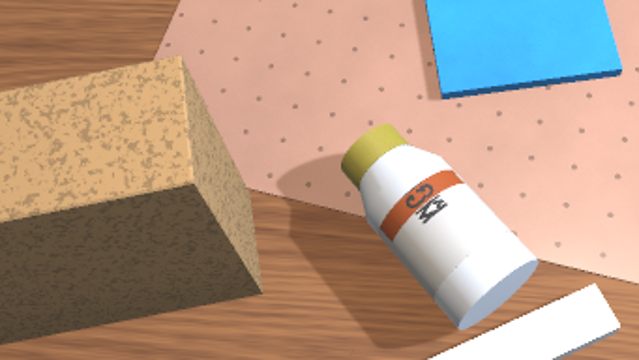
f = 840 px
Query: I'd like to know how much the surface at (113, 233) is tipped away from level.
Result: 90°
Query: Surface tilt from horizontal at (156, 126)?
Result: 0°
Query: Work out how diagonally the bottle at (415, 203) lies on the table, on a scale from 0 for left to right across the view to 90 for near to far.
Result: 54°
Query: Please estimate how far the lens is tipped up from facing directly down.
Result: 26°
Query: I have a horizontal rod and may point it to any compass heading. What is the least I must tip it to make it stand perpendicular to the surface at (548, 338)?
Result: 90°
